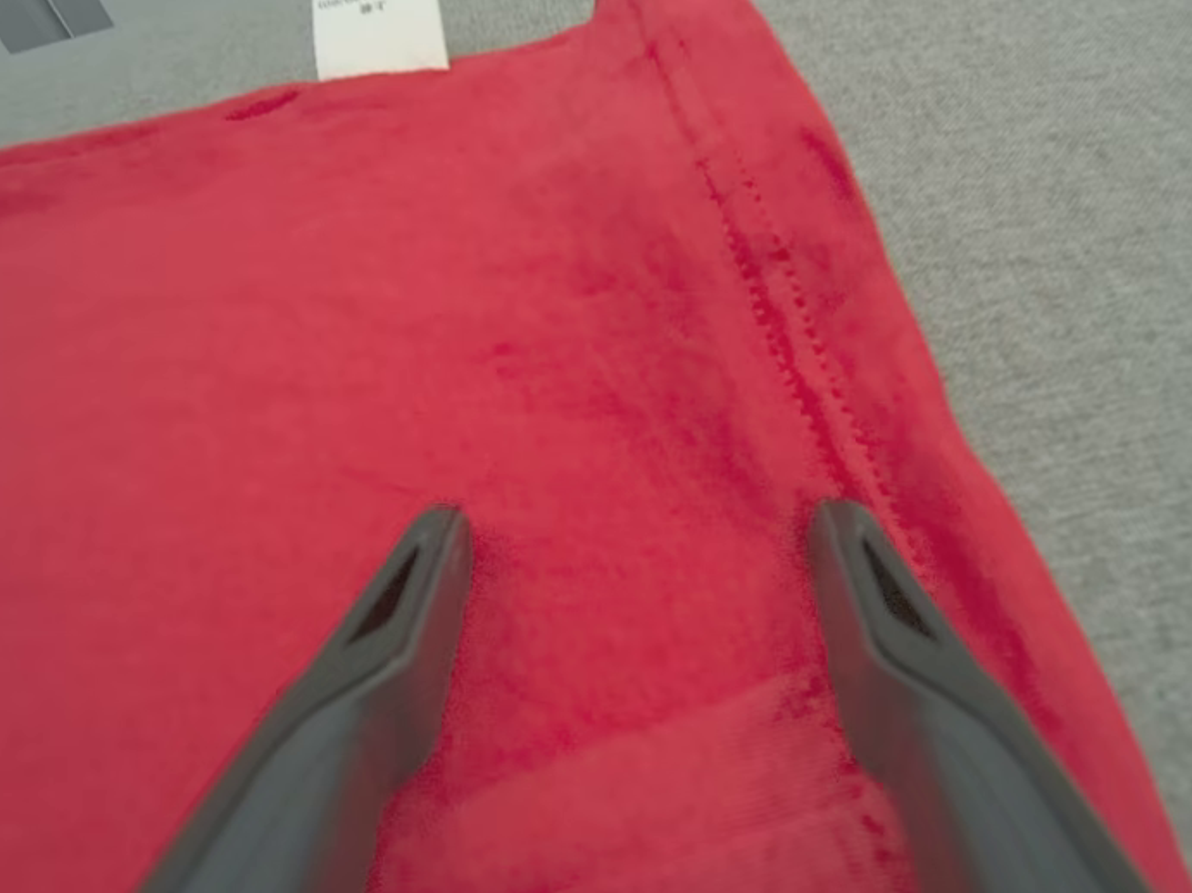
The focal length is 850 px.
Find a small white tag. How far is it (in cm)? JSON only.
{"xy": [380, 37], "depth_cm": 17.3}
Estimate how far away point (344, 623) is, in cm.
8.8
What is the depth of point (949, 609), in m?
0.095
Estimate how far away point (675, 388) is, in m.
0.118
